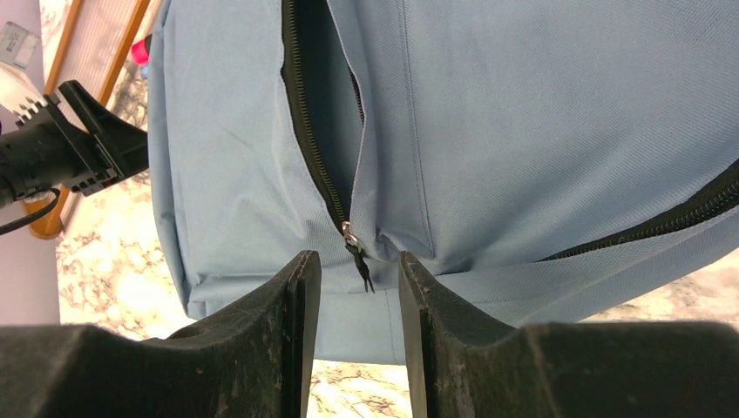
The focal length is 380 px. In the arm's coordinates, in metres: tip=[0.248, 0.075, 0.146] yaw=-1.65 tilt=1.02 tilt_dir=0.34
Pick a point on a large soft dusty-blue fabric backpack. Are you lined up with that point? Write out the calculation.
Large soft dusty-blue fabric backpack: pixel (493, 135)
Where the gripper would land if lowered straight down: (446, 246)
Offset right in the image ≈ 0.029 m
Offset up in the image ≈ 0.061 m
Image right, in the arm's axes = (cos(yaw), sin(yaw)) = (cos(-1.65), sin(-1.65)) = (-0.079, -0.997)
Image up, in the arm's axes = (-sin(yaw), cos(yaw)) = (0.997, -0.079)
Move = offset right * image right + offset up * image up = 0.029 * (-0.079, -0.997) + 0.061 * (0.997, -0.079) = (0.059, -0.034) m
Target = tip + move = (0.248, 0.075) + (0.059, -0.034) = (0.307, 0.041) m
Distance to move = sqrt(0.059^2 + (-0.034)^2) = 0.068 m
Lined up (within 0.02 m)? 0.068 >= 0.02, so no
